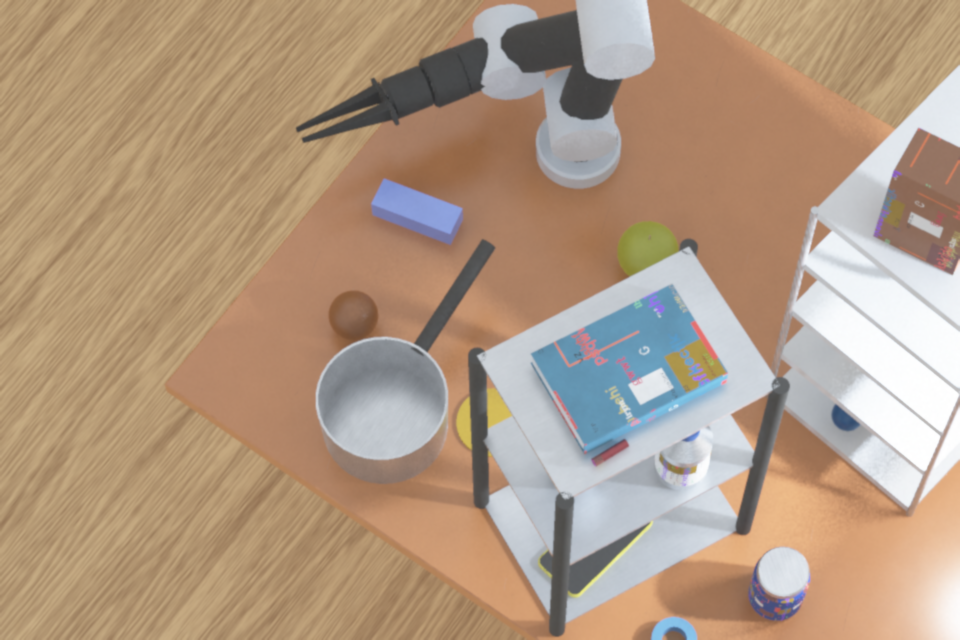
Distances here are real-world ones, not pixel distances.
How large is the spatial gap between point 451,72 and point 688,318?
0.678 meters

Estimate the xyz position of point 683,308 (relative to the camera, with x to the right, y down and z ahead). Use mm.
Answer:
(227, -13, 2703)

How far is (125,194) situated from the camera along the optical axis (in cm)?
412.1

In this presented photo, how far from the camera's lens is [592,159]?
3.275 meters

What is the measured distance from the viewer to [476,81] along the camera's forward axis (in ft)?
10.631

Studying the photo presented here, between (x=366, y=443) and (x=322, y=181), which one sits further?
(x=322, y=181)

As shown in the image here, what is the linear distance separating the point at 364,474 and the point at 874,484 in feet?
2.173

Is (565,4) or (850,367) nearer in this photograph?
(850,367)

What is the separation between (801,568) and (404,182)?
2.571ft

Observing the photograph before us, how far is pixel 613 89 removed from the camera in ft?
10.315

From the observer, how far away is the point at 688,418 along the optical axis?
8.787 ft

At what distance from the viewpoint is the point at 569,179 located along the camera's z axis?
130.17 inches

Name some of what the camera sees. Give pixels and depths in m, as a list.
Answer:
- bottle (685, 461): 2.810 m
- ball (353, 315): 3.187 m

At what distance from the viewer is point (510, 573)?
3105 mm

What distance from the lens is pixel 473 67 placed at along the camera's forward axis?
3.233m

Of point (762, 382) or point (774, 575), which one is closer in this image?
point (762, 382)

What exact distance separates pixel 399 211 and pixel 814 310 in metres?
0.630

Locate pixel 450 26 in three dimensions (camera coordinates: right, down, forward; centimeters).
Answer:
(-5.2, -51.5, 425.1)
